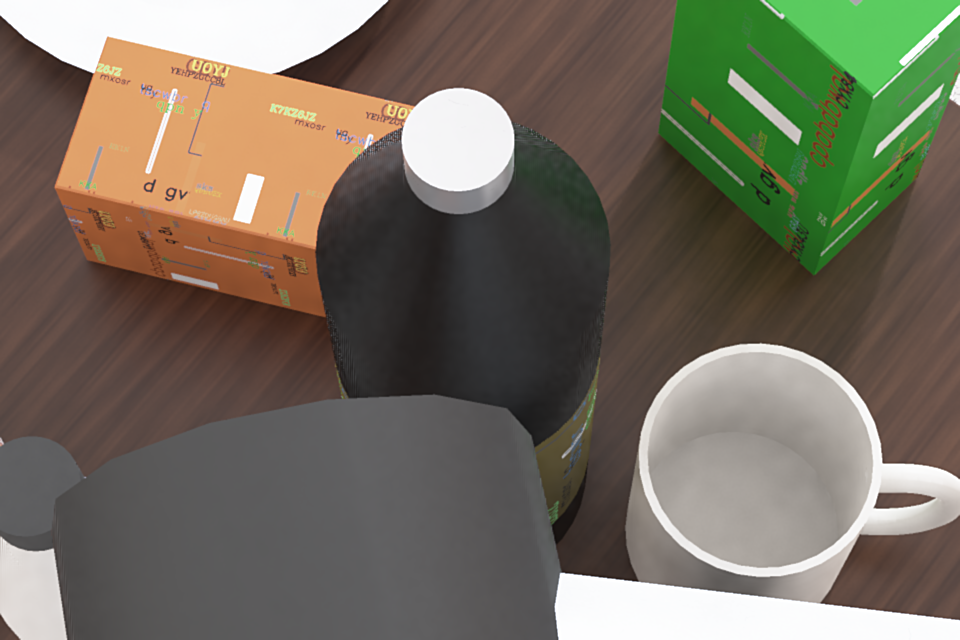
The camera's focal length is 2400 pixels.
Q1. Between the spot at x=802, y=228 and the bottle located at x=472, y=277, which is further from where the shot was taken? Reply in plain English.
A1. In terms of distance to the camera, between the bottle located at x=472, y=277 and the spot at x=802, y=228 the larger belongs to the spot at x=802, y=228.

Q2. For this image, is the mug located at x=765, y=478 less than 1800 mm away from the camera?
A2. Yes.

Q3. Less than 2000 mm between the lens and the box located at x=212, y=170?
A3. Yes.

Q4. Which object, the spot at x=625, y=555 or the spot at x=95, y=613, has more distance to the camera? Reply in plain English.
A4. Of the spot at x=625, y=555 and the spot at x=95, y=613, the one farther from the camera is the spot at x=625, y=555.

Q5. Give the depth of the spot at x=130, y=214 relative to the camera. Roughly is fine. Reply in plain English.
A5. Seen from the camera, the spot at x=130, y=214 lies at a depth of 902 mm.

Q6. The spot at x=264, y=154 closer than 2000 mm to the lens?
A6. Yes.

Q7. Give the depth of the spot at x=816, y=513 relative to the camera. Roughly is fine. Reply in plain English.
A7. From the lens, the spot at x=816, y=513 is about 922 mm away.

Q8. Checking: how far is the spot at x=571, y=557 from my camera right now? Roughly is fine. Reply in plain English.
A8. As far as I can tell, the spot at x=571, y=557 is 921 mm from the camera.

